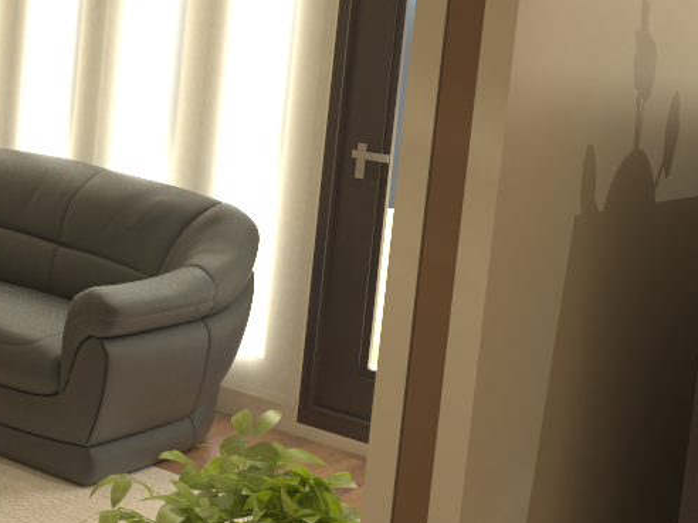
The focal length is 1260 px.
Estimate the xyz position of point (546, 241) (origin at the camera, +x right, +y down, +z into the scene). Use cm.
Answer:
(21, -2, 135)

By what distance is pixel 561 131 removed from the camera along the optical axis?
1333 mm

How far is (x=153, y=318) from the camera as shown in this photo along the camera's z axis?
411cm

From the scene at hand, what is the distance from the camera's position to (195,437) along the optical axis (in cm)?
451

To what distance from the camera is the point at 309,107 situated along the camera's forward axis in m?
4.69

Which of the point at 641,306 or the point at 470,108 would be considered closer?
the point at 470,108

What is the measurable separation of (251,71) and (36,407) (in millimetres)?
1541

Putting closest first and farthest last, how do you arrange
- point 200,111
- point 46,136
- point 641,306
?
point 641,306 → point 200,111 → point 46,136

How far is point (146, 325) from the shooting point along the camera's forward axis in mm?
4090

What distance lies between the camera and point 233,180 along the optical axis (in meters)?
4.91

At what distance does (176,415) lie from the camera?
173 inches

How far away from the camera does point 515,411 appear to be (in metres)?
1.35

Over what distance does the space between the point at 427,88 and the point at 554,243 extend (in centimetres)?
24

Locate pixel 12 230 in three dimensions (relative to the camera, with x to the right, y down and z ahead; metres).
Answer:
(-1.35, -0.12, 4.98)

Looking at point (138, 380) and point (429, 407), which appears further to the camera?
point (138, 380)

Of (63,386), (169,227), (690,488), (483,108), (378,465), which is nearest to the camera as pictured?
(483,108)

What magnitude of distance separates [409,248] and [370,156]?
3.32 meters

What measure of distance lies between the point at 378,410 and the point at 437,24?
1.30ft

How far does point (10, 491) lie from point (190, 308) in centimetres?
83

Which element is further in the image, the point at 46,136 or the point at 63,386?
the point at 46,136

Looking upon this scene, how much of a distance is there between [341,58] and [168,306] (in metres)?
1.17

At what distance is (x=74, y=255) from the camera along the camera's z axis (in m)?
4.79

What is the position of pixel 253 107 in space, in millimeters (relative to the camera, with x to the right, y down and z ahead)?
(-370, -598, 4828)
